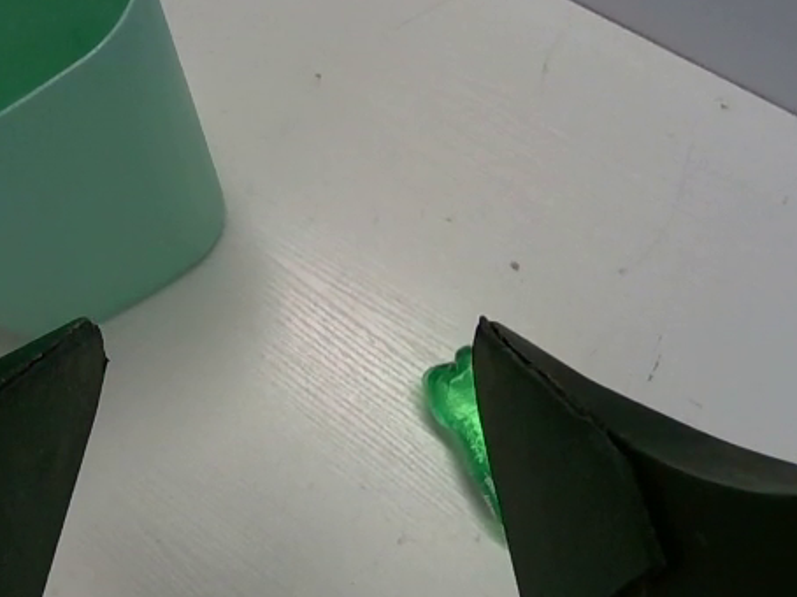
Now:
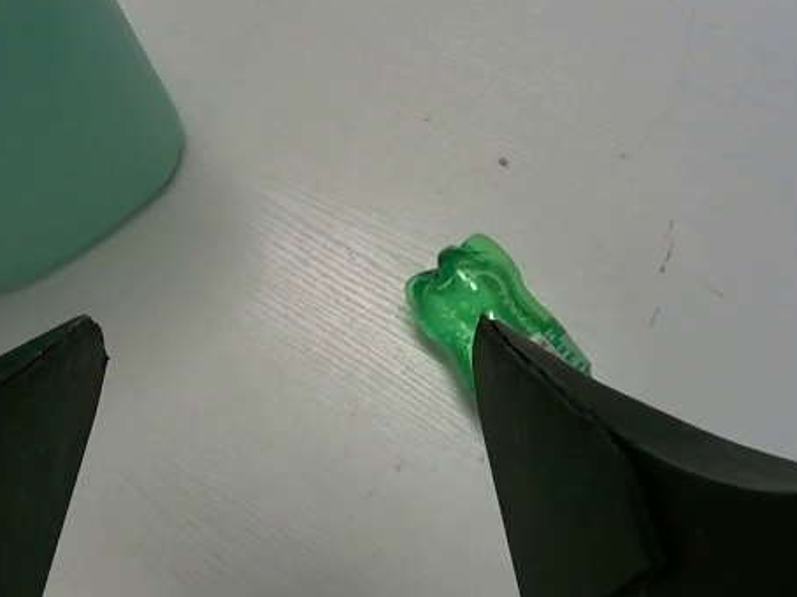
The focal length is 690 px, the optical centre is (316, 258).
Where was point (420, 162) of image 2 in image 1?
[439, 258]
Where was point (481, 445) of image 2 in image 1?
[478, 525]
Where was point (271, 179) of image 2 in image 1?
[302, 260]
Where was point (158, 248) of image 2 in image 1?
[192, 314]
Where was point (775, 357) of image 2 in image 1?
hidden
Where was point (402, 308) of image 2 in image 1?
[415, 392]
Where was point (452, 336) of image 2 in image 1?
[460, 424]
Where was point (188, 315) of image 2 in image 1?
[216, 379]
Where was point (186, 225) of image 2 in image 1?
[220, 295]
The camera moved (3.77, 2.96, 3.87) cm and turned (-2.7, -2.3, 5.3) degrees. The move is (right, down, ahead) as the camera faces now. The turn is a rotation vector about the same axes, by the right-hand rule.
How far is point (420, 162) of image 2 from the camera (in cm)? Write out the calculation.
Match in image 1: (439, 258)
Lens distortion: small
With the camera's turn undone = (439, 258) rotated by (2.7, 2.3, -5.3) degrees = (466, 213)
Disparity in y = 213 − 162 = 51 px
Pixels from centre = 213 − 258 = -45 px
Depth = (focal length × move down − pixels from centre × move ahead) / disparity = (690 × 2.96 − (-45) × 3.87) / 51 = (2042.4 − (-174.15)) / 51 = 2216.55 / 51 = 43.5 cm
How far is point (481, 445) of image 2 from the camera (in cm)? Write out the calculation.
Match in image 1: (478, 525)
Lens distortion: small
With the camera's turn undone = (478, 525) rotated by (2.7, 2.3, -5.3) degrees = (527, 474)
Disparity in x = 527 − 481 = 46 px
Pixels from centre = 527 − 316 = 211 px
Depth = (focal length × move right − pixels from centre × move ahead) / disparity = (690 × 3.77 − 211 × 3.87) / 46 = (2601.3 − 816.57) / 46 = 1784.73 / 46 = 38.8 cm
